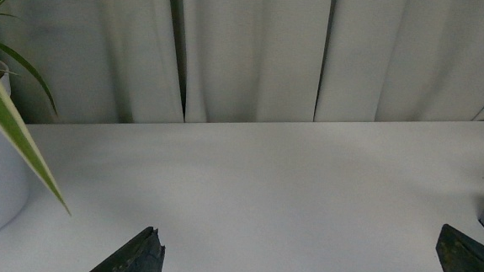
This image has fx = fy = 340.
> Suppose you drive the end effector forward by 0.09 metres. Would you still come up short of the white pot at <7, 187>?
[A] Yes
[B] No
[A]
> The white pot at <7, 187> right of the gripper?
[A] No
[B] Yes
[A]
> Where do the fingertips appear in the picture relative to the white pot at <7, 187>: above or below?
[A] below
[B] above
[A]
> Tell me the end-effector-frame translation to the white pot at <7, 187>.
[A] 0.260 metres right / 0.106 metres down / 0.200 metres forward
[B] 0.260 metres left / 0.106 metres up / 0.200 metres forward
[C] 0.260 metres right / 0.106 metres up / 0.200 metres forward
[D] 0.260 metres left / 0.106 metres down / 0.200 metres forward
[D]
